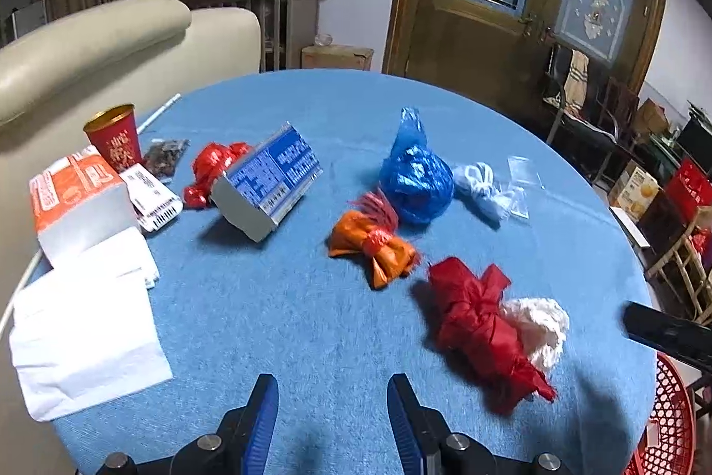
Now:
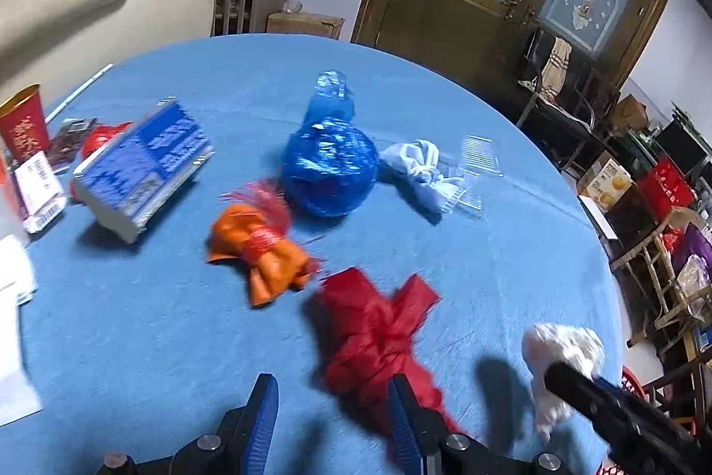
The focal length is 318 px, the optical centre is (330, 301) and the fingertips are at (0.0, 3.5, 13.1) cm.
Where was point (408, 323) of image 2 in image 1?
[493, 295]
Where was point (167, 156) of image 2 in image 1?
[291, 170]
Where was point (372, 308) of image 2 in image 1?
[468, 284]
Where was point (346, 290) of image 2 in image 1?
[447, 273]
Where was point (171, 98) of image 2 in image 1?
[287, 124]
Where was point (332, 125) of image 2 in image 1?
[419, 151]
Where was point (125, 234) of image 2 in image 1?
[252, 234]
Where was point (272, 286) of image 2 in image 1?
[389, 271]
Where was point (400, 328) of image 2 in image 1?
[489, 297]
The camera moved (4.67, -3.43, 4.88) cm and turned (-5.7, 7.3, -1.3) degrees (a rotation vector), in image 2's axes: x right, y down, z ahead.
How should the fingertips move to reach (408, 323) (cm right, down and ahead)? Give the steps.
In image 1: (493, 295)
Lens distortion: large, but it has little effect on this depth
With the camera's turn undone = (493, 295) rotated by (5.7, -7.3, 1.3) degrees = (446, 267)
Disparity in y = 267 - 323 = -56 px
Pixels from centre = 267 - 301 = -34 px
Depth = (focal length * move down - pixels from centre * move ahead) / disparity = (318 * (-3.43) - (-34) * 4.88) / (-56) = (-1090.74 - (-165.92)) / (-56) = -924.82 / (-56) = 16.5 cm
Right of the camera ~ 4.2 cm
Down from the camera ~ 1.1 cm
From the fingertips = (right, down, depth) - fingertips = (4.2, 1.1, 16.5) - (0.0, 3.5, 13.1) = (4.2, -2.4, 3.4) cm
Between the fingers? no
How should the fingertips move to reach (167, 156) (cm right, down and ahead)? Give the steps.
In image 1: (291, 170)
Lens distortion: too large to triangulate
Estimated depth ~ 17.1 cm
Right of the camera ~ -10.5 cm
Down from the camera ~ -9.4 cm
From the fingertips = (right, down, depth) - fingertips = (-10.5, -9.4, 17.1) - (0.0, 3.5, 13.1) = (-10.5, -12.9, 4.0) cm
Between the fingers? no
